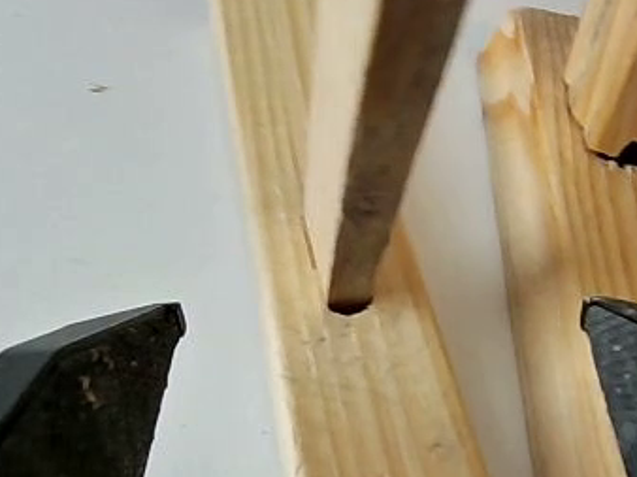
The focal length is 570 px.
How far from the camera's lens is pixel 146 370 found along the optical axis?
86 mm

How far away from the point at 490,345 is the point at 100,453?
3.78 inches

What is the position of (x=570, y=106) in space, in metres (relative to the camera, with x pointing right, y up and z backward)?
(0.071, 0.037, -0.158)

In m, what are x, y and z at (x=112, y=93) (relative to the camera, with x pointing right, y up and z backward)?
(-0.056, 0.039, -0.165)

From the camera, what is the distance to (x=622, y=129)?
0.14 metres

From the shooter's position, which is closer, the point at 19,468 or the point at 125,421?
the point at 19,468

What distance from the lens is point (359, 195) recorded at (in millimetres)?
89

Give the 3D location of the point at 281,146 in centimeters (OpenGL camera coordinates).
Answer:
(-0.9, 2.3, -14.5)

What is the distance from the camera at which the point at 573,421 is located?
0.11 metres

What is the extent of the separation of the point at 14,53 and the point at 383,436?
143mm

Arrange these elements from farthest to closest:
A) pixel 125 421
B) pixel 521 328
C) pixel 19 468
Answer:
pixel 521 328 → pixel 125 421 → pixel 19 468

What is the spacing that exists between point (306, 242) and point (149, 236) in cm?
3.9

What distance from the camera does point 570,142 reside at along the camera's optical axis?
0.15 meters

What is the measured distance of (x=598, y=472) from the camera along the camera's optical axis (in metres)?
0.10

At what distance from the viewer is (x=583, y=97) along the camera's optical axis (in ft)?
0.50

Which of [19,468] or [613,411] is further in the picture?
[613,411]

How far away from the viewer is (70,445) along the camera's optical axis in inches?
2.64

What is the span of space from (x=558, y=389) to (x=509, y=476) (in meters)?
0.02

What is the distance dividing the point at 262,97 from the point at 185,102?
0.086 ft

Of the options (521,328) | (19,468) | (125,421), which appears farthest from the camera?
(521,328)

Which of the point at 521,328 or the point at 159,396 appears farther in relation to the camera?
the point at 521,328

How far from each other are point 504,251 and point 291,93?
72mm

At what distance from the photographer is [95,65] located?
0.17 metres
